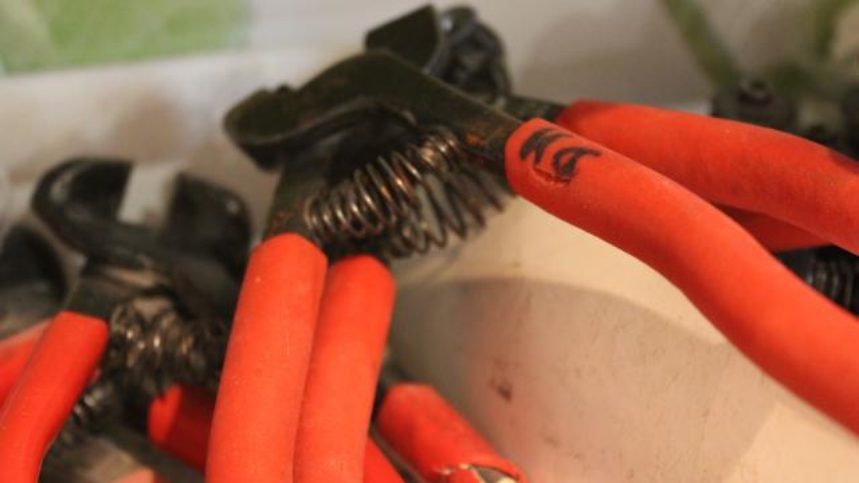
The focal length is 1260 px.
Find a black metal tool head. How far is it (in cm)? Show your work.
Position in the image: (363, 102)
Endpoints: (228, 113), (516, 118)
Apparent size = √((516 - 228)² + (118 - 113)²) = 288 px
Physical size ≈ 6.4 cm
Depth = focal length × physical size / apparent size = 1260 × 6.4 / 288 = 28.0 cm
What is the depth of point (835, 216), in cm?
22.6
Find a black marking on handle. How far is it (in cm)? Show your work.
Position in the image: (561, 156)
Endpoints: (524, 142), (600, 154)
Apparent size = √((600 - 524)² + (154 - 142)²) = 77 px
Physical size ≈ 1.5 cm
Depth = focal length × physical size / apparent size = 1260 × 1.5 / 77 = 24.5 cm
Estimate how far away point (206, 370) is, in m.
0.274
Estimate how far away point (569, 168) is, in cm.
23.4
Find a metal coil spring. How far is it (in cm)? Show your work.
Position in the image: (406, 200)
Endpoints: (306, 224), (495, 181)
Apparent size = √((495 - 306)² + (224 - 181)²) = 194 px
Physical size ≈ 4.1 cm
Depth = focal length × physical size / apparent size = 1260 × 4.1 / 194 = 26.6 cm
